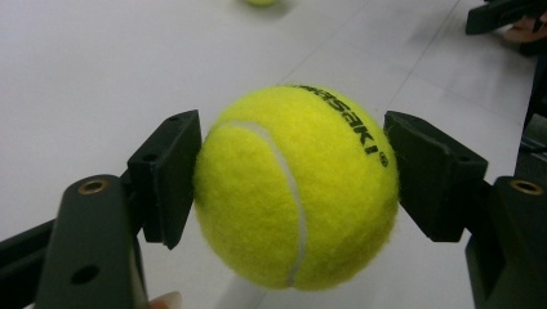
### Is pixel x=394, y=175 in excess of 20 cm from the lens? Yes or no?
No.

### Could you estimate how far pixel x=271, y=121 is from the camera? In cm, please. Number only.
8.4

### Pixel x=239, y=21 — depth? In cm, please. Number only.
30.5

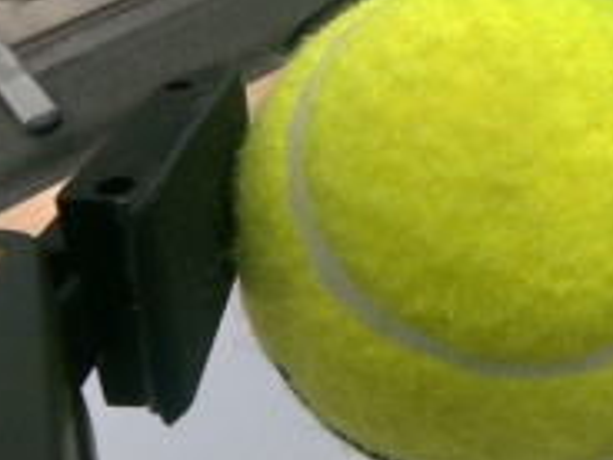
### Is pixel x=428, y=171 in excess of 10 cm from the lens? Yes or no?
No.

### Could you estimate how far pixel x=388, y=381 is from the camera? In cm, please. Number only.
8.7

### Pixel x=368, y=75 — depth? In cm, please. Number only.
8.7

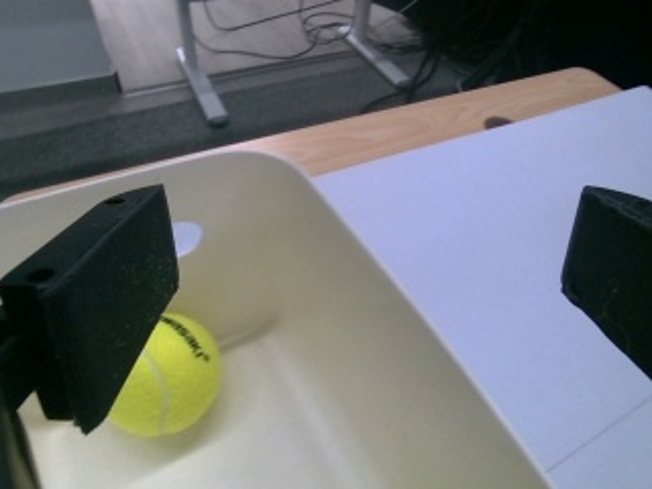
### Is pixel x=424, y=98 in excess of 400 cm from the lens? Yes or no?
No.

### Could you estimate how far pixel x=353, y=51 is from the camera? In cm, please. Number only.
203.5

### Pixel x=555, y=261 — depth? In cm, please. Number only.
38.0

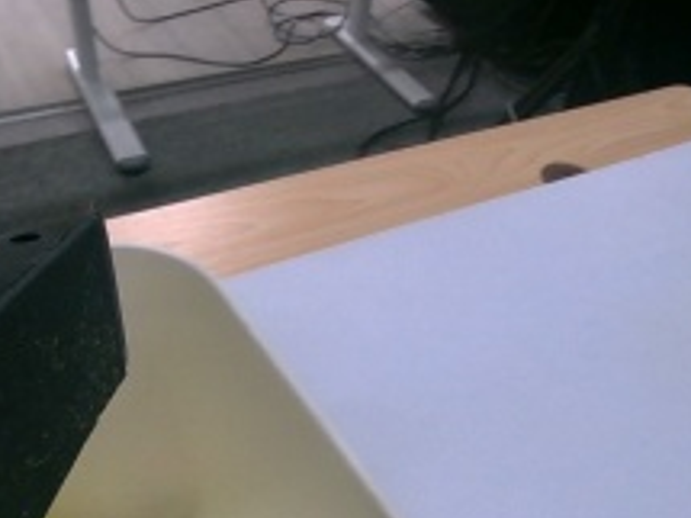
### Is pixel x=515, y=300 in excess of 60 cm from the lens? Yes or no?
No.

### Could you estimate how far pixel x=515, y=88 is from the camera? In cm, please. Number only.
206.4

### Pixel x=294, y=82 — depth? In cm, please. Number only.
197.6

